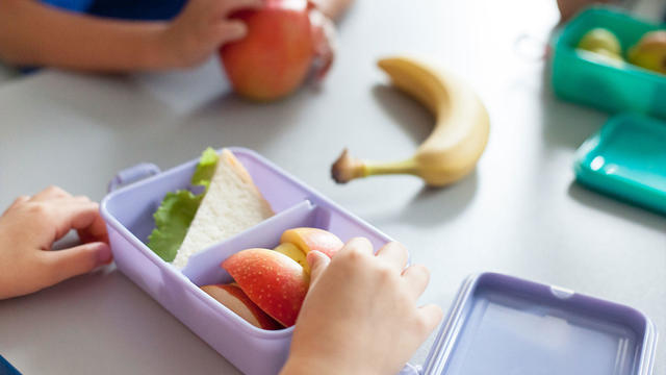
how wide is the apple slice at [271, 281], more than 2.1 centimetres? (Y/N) Y
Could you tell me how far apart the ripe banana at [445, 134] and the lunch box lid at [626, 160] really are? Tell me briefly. approx 15.6 centimetres
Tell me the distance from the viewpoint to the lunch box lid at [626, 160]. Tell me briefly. Roughly 85.0 centimetres.
